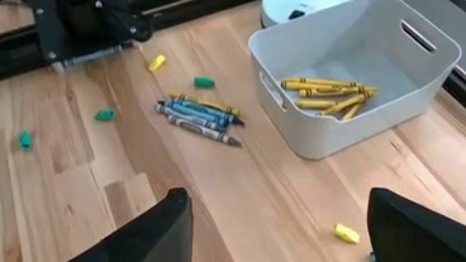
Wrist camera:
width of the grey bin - 8.4 inches.
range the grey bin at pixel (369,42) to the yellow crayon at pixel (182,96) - 9.7 inches.
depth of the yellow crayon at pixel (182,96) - 19.5 inches.
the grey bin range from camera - 20.6 inches.
